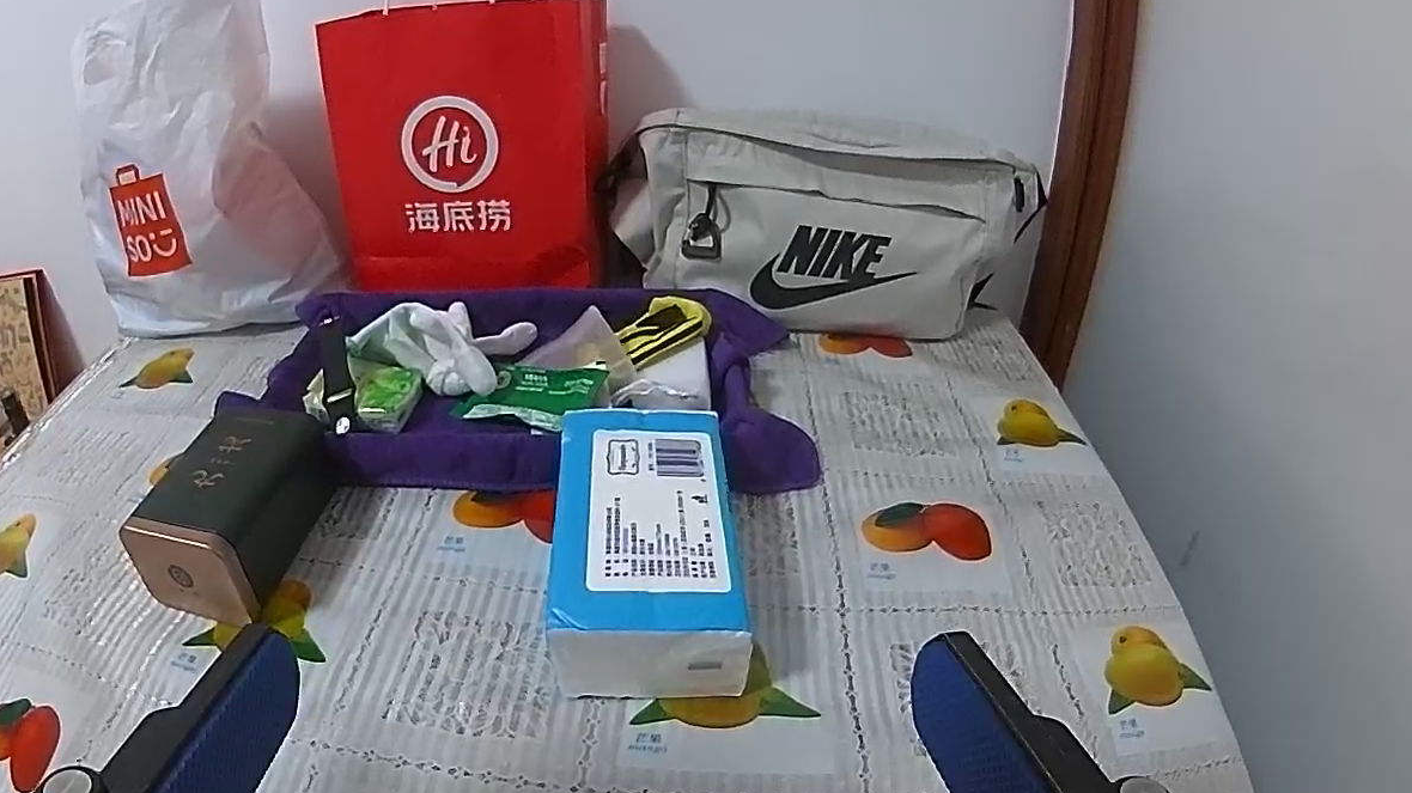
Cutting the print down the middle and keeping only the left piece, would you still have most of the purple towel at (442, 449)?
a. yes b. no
a
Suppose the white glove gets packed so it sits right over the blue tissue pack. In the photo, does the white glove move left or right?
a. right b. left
a
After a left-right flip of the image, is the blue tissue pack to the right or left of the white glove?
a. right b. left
b
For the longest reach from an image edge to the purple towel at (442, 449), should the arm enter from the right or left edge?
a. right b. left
a
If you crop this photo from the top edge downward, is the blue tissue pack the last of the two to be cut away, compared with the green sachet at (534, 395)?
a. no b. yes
b
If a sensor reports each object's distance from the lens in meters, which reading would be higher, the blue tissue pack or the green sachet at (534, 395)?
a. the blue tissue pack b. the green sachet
b
